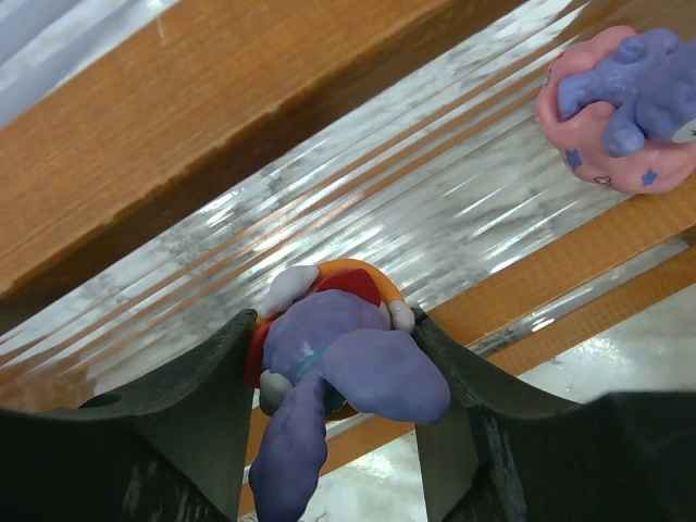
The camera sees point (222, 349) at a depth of 4.2 in.
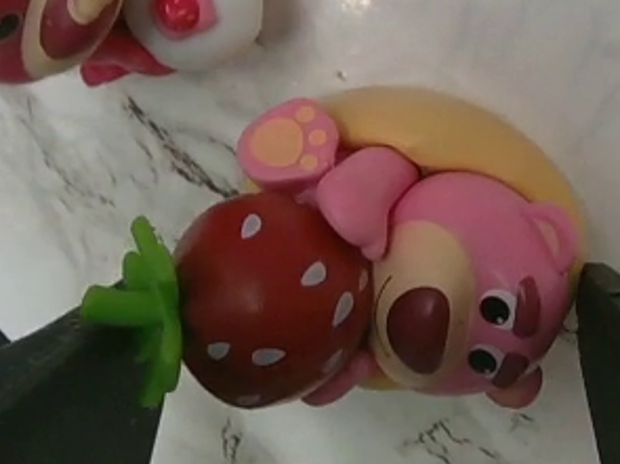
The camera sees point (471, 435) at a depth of 6.7 in.
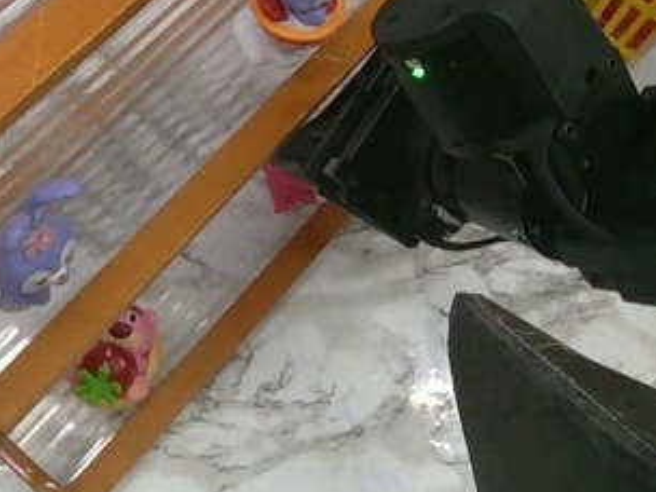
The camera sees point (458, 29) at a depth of 11.8 in.
